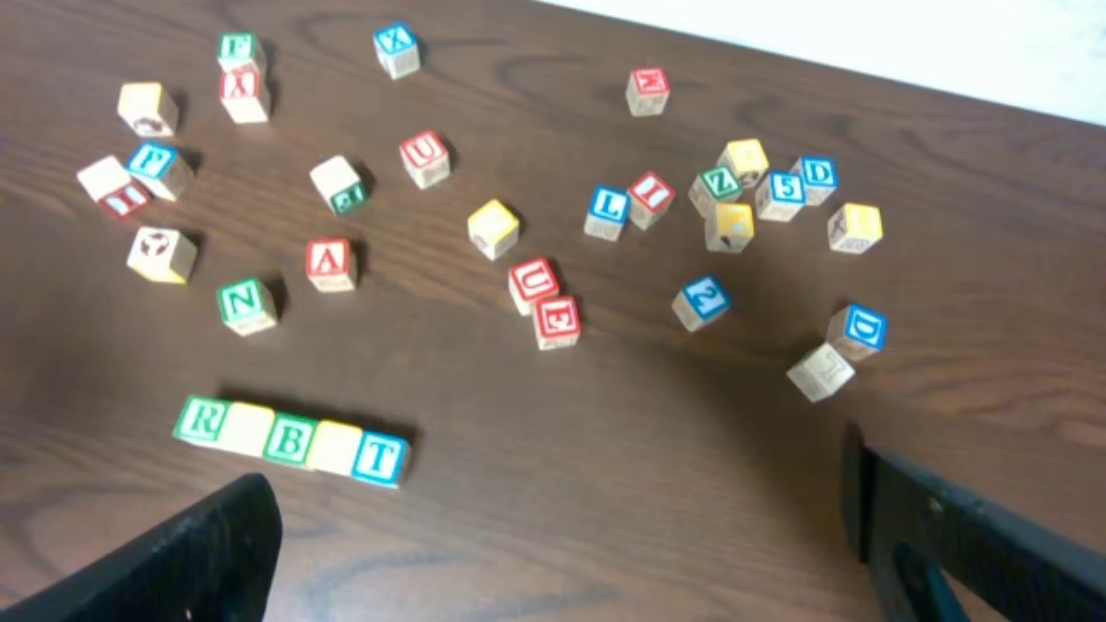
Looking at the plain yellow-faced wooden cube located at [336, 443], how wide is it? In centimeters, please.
Roughly 3.1 centimeters.
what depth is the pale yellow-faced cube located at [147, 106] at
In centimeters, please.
Close to 46.2 centimeters.
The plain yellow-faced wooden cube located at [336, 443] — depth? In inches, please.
The plain yellow-faced wooden cube located at [336, 443] sits about 14.7 inches away.
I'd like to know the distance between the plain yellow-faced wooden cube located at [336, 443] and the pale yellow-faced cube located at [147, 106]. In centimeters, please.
33.3 centimeters
